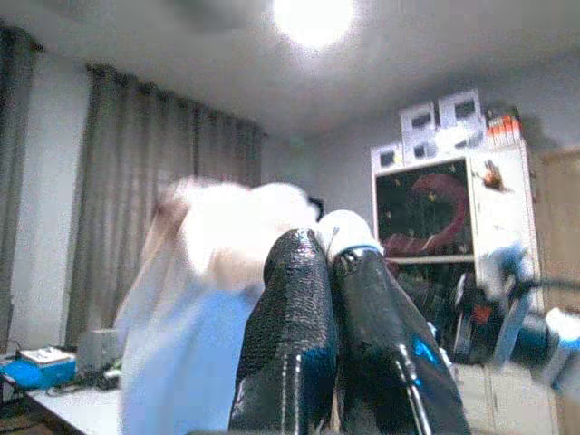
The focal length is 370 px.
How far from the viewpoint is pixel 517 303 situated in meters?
0.287

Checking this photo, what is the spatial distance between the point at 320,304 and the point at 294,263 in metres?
0.011

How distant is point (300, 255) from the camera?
76mm

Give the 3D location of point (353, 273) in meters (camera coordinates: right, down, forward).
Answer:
(0.012, 0.011, 0.074)

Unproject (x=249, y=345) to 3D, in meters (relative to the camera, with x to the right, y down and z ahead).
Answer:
(-0.007, 0.022, 0.062)

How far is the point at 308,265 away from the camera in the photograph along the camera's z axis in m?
0.073

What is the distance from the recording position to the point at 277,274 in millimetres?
72

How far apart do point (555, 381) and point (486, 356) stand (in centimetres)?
5.9

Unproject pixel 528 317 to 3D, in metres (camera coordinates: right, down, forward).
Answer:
(0.194, 0.082, 0.300)

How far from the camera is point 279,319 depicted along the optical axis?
6.1 cm

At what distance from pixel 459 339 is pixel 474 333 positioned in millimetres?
13

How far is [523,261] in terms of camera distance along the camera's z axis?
285 millimetres

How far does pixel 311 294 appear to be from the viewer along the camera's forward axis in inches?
2.59

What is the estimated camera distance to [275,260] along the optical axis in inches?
3.09

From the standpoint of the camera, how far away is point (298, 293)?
0.065 m
